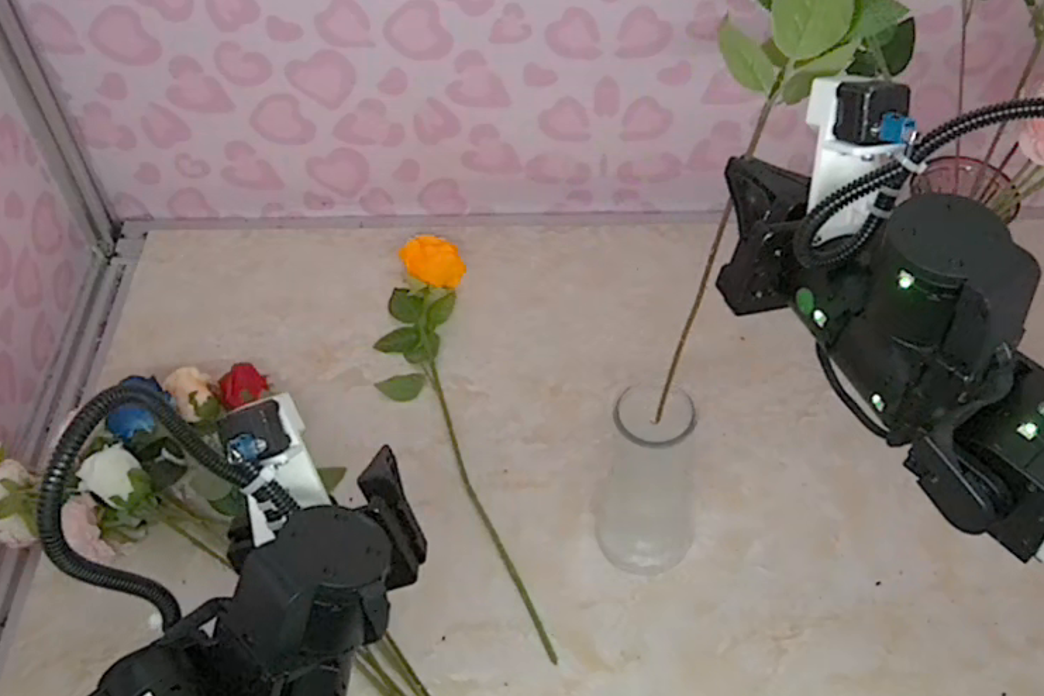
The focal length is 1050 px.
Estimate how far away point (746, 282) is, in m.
0.601
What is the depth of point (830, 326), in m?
0.576
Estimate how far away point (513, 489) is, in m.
1.006
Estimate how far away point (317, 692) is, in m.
0.535
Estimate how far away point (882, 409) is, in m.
0.549
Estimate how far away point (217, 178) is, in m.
1.227
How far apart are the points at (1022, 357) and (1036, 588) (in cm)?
49.3
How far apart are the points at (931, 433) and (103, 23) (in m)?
0.916
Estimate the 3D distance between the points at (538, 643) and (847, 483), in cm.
33.8
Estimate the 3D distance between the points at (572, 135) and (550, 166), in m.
0.052
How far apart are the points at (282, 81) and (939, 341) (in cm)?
81.8
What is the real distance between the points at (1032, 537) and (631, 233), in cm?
76.0
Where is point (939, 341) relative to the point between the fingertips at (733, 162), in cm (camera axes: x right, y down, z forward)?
7.1, 11.0, -16.8
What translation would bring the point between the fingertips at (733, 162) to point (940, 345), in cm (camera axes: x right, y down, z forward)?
7.2, 11.2, -16.7
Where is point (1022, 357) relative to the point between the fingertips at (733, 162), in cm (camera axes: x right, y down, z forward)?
12.8, 11.9, -13.0
